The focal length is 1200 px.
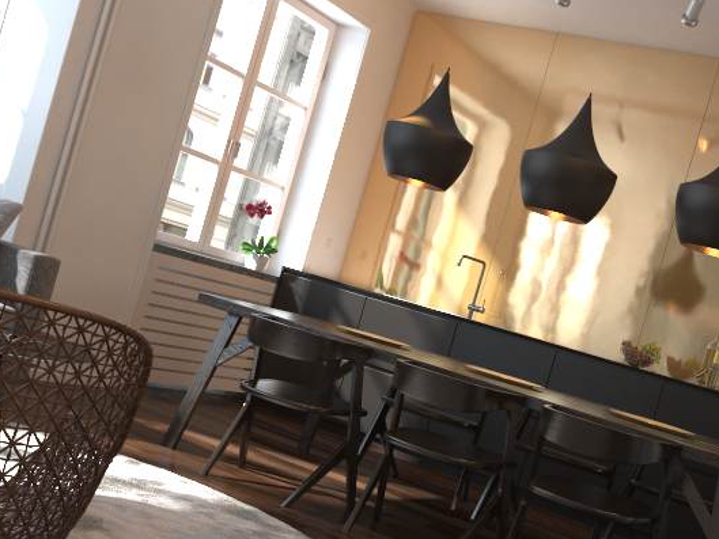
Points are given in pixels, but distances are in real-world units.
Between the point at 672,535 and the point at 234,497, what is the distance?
8.74 ft

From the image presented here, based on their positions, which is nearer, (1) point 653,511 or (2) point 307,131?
(1) point 653,511

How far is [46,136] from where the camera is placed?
5.74 m

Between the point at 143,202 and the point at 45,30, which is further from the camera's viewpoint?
the point at 143,202

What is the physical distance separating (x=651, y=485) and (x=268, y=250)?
3.08m

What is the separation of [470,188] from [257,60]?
1.58 m

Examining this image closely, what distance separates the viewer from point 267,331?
467cm

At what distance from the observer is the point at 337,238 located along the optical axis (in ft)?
26.3

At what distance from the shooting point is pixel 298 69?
55.0m

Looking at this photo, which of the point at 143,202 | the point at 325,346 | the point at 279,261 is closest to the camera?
the point at 325,346

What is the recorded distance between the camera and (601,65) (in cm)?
744

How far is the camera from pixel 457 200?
779 centimetres

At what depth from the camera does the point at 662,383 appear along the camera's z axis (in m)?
6.23

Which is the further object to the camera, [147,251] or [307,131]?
[307,131]

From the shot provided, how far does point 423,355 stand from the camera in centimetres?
530

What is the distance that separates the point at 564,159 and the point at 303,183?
318cm

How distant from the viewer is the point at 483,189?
304 inches

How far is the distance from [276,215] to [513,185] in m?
1.53

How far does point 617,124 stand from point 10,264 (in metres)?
3.85

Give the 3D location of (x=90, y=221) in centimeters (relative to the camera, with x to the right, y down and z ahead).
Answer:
(-134, -23, 610)

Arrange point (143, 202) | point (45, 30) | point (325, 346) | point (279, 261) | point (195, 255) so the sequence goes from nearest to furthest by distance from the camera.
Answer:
point (325, 346), point (45, 30), point (143, 202), point (195, 255), point (279, 261)

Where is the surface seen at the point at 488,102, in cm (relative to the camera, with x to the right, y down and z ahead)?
(84, -108, 779)

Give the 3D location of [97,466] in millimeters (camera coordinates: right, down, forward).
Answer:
(-484, 365, 2235)
